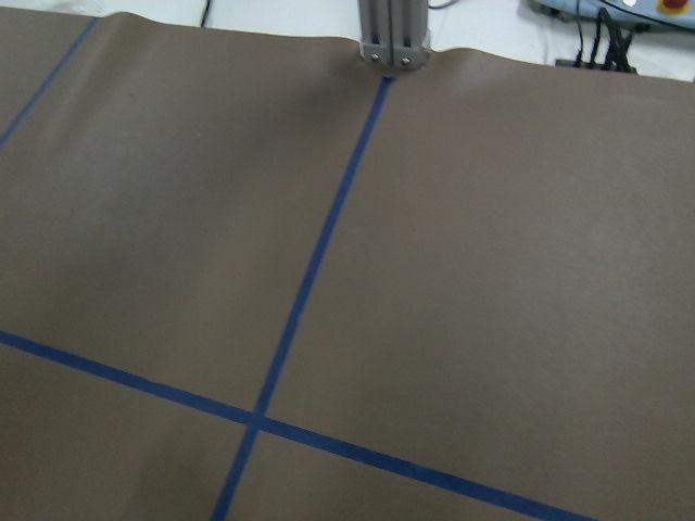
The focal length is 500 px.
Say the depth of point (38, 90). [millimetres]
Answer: The depth is 582 millimetres.
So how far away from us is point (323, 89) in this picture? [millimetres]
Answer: The camera is 519 millimetres from point (323, 89).
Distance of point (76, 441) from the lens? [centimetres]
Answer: That's 38.9 centimetres.
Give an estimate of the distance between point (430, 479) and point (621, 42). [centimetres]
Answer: My estimate is 45.5 centimetres.
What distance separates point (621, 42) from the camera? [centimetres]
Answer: It's 50.0 centimetres away.
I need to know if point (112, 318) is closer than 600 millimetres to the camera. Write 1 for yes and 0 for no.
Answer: 1
